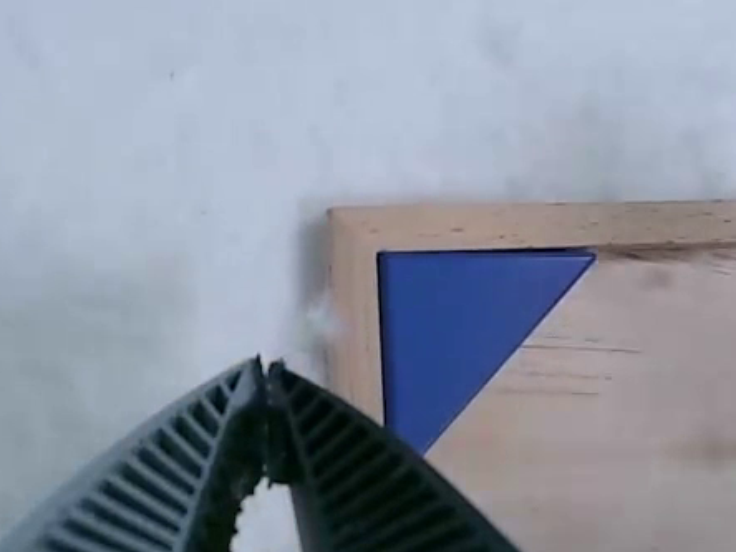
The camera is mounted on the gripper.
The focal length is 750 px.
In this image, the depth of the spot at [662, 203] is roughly 162 mm.
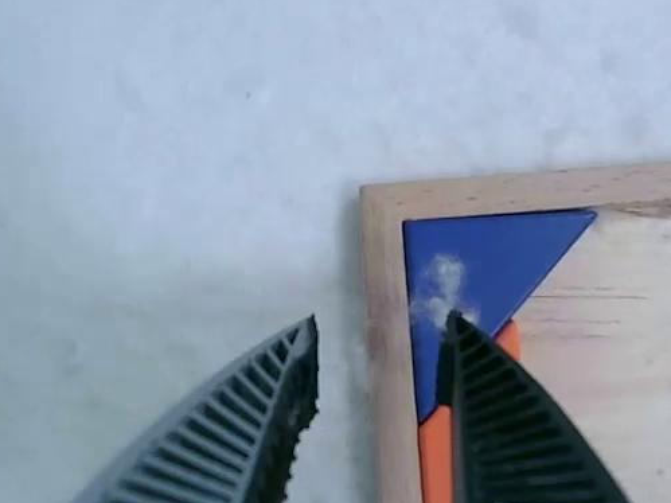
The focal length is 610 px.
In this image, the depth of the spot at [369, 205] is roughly 136 mm.
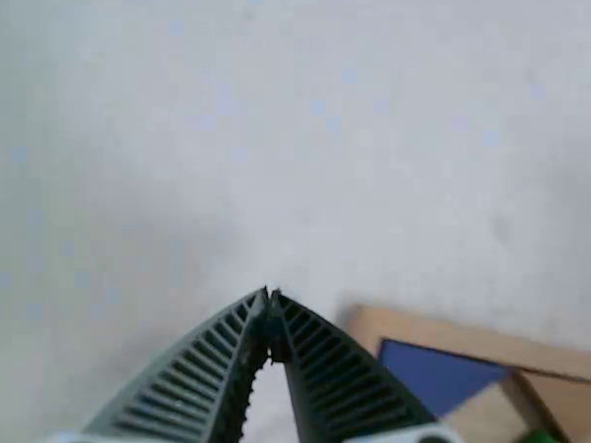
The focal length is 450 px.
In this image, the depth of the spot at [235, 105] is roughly 148 mm.
